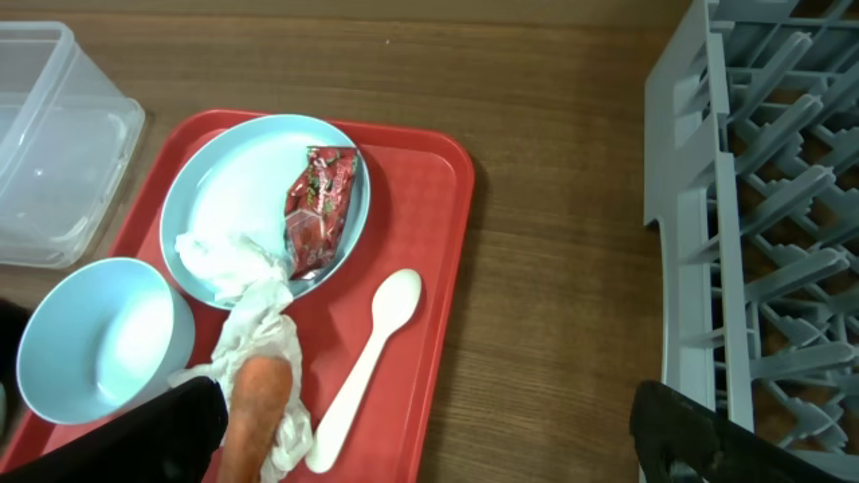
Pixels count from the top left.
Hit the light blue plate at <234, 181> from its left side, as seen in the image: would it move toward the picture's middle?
yes
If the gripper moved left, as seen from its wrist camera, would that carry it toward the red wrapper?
yes
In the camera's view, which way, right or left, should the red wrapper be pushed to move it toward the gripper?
right
